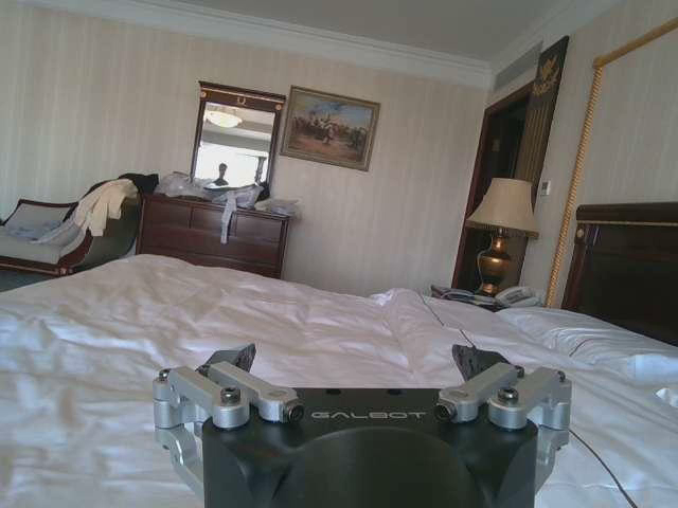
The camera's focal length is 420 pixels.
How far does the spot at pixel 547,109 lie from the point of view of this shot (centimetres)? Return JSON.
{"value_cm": 267}
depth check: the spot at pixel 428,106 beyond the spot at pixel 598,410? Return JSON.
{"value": true}
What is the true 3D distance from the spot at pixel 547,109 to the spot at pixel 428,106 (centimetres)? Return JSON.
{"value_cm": 129}
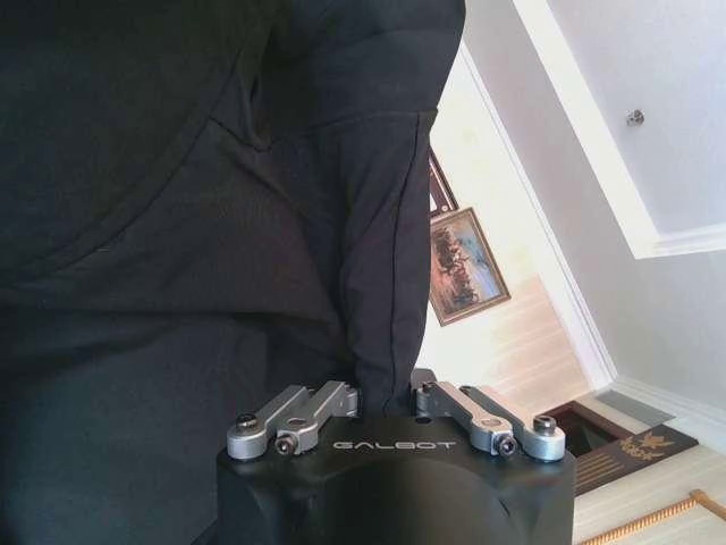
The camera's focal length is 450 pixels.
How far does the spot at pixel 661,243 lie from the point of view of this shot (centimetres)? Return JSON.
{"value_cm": 251}
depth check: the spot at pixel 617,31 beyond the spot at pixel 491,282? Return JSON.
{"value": false}
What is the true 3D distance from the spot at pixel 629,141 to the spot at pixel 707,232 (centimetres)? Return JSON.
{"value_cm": 64}
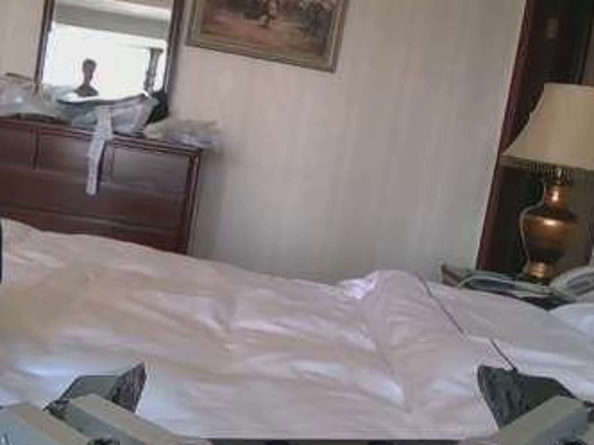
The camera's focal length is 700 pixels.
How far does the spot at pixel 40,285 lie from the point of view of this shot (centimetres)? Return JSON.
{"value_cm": 129}
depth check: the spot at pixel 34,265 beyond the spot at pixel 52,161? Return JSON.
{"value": false}
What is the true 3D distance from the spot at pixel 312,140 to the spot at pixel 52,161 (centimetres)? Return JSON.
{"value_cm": 137}
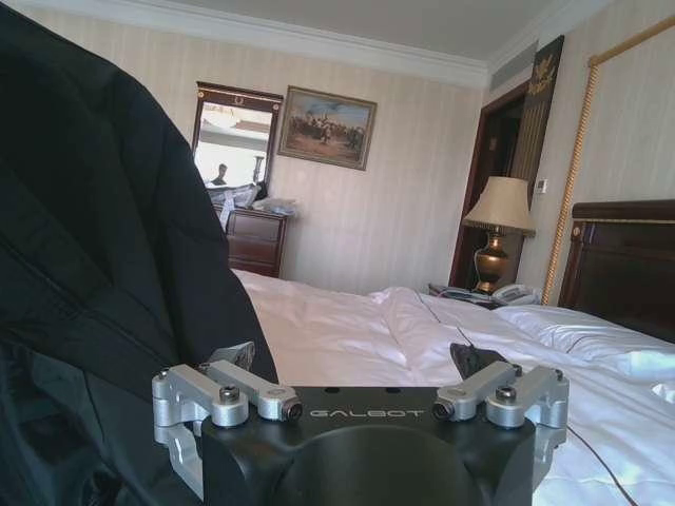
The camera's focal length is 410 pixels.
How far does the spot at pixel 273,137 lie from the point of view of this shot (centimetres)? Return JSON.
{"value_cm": 370}
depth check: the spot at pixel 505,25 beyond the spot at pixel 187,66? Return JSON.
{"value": false}
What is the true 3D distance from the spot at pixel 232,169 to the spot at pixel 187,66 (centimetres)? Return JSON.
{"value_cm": 98}
